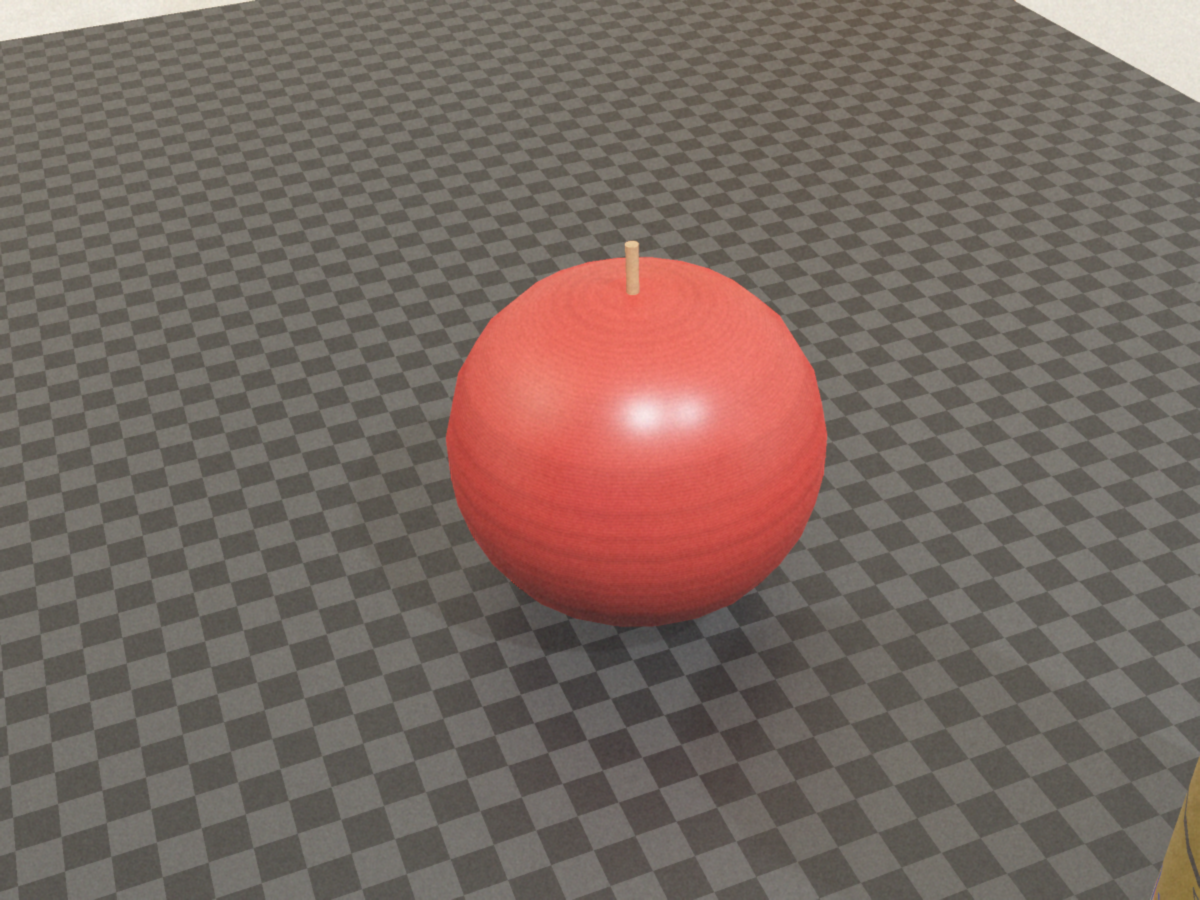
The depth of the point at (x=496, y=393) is 26.3 centimetres.
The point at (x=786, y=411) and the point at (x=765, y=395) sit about 0.6 centimetres from each other.
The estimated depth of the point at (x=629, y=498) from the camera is 25.1 centimetres.
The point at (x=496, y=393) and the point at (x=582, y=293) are 2.6 centimetres apart.
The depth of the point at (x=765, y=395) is 25.9 centimetres.
